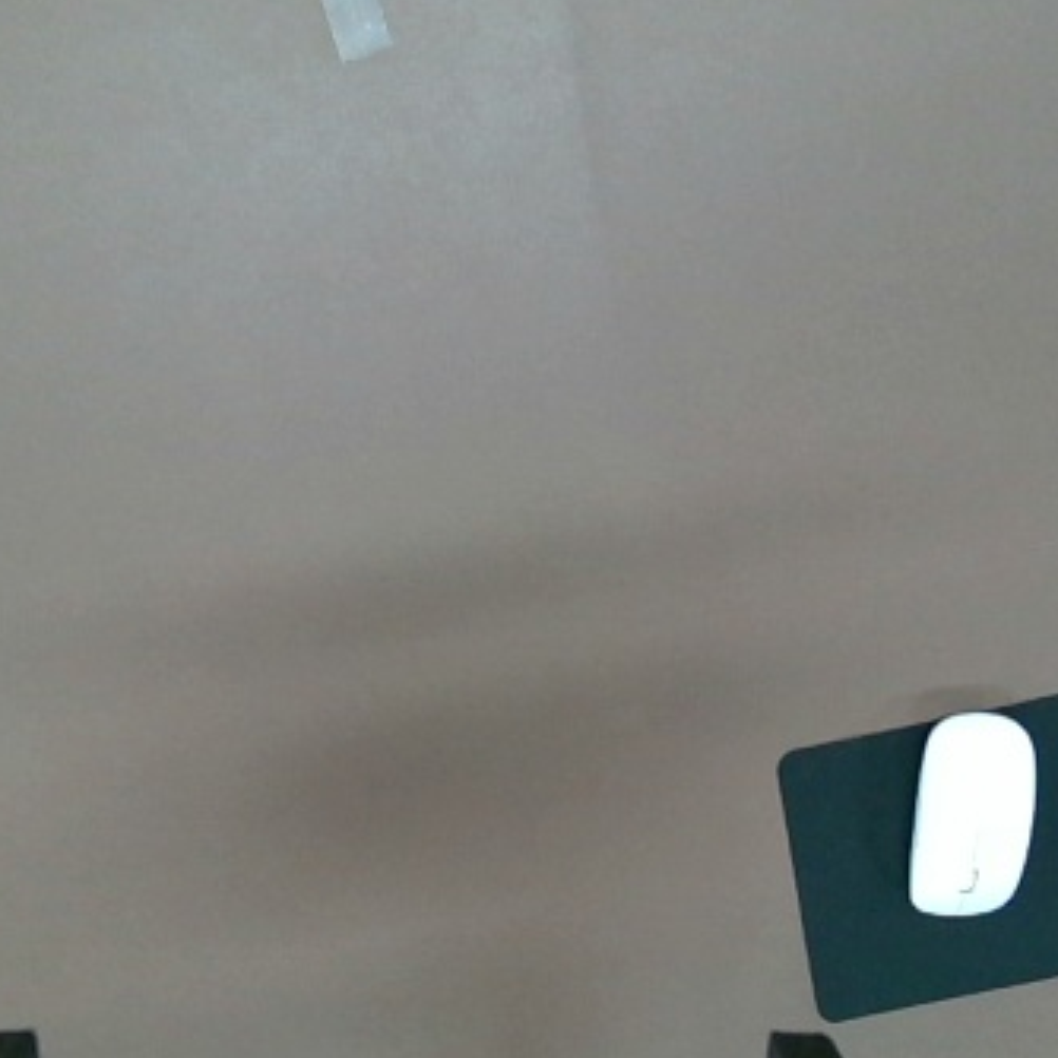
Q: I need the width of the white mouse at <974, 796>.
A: 5.9 centimetres.
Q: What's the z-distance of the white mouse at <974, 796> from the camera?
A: 61.5 centimetres.
